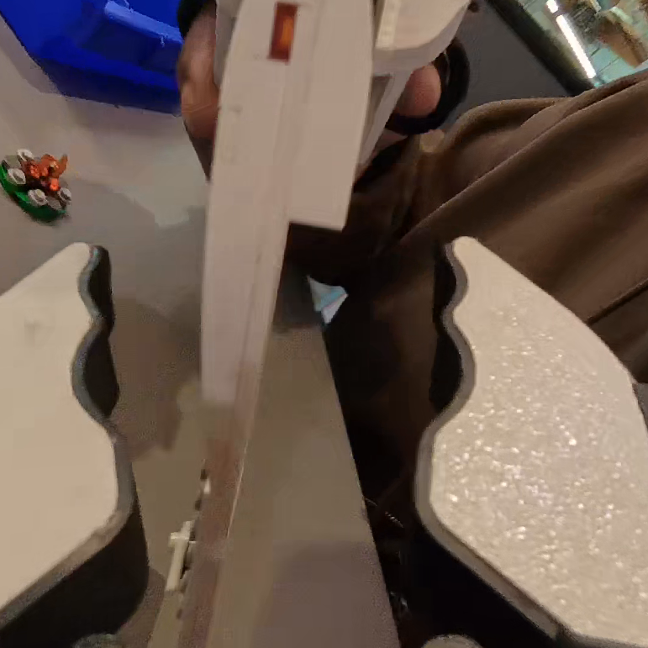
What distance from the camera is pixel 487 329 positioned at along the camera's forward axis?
0.102m

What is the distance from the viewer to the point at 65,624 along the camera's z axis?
0.221 ft

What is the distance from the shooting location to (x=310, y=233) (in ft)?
1.396

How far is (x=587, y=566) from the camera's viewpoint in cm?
7.1

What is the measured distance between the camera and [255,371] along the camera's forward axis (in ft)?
0.366

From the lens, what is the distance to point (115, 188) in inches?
13.51

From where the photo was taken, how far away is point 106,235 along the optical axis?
309 millimetres

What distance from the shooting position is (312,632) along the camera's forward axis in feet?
0.881

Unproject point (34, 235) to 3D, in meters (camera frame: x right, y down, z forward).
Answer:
(-0.119, -0.037, 0.267)

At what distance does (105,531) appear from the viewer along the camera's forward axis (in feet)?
0.231

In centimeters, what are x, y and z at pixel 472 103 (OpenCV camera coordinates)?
(18.1, -27.8, 84.3)
